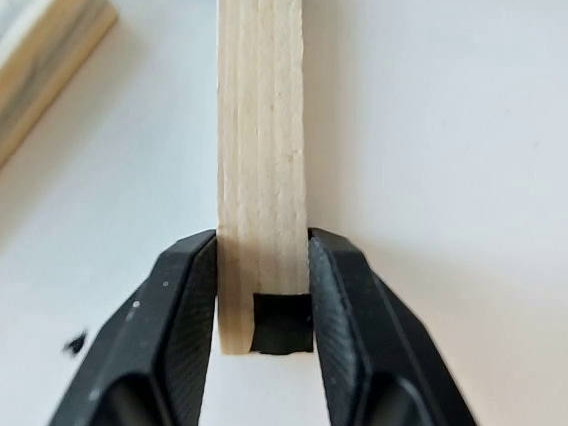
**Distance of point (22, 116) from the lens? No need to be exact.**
4 inches

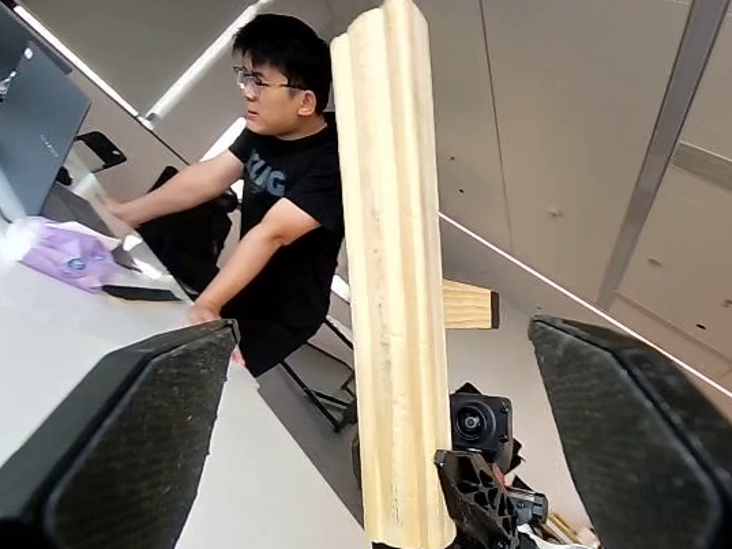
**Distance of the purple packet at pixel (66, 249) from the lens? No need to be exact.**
25 inches

